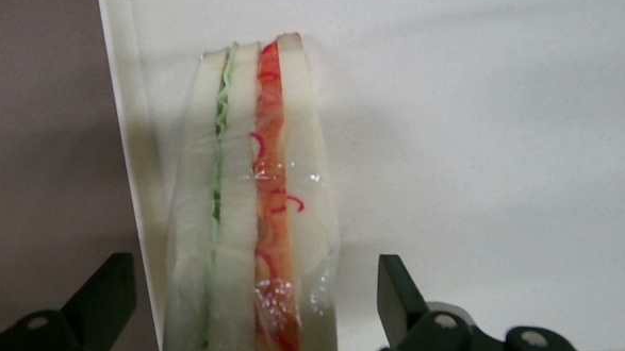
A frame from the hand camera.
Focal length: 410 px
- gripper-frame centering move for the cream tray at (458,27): 9.0cm right; 9.3cm up
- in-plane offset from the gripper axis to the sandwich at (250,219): 0.1cm left; 2.8cm up
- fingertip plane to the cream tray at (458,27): 4.3cm
